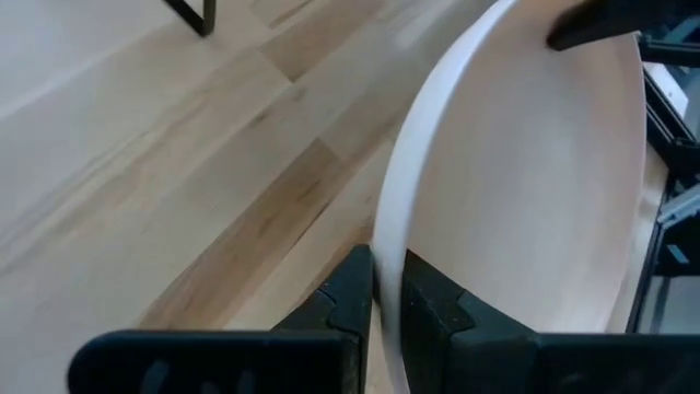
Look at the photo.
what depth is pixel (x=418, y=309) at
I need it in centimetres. 7.5
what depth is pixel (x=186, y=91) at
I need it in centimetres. 25.0
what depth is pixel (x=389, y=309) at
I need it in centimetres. 8.9
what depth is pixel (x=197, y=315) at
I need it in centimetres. 22.4
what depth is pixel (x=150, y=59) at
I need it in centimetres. 24.4
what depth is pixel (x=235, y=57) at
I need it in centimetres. 27.1
